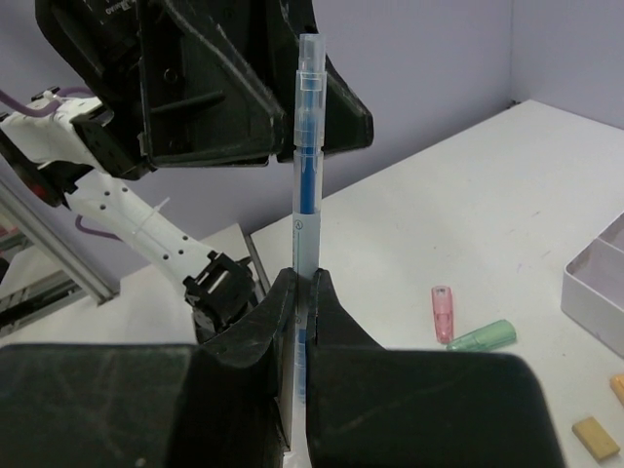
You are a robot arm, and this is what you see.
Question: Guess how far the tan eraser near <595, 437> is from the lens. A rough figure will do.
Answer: Depth: 358 mm.

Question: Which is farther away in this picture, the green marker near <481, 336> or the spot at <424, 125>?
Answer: The spot at <424, 125> is the farther one.

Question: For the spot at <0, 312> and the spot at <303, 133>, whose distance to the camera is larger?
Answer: The spot at <0, 312> is deeper.

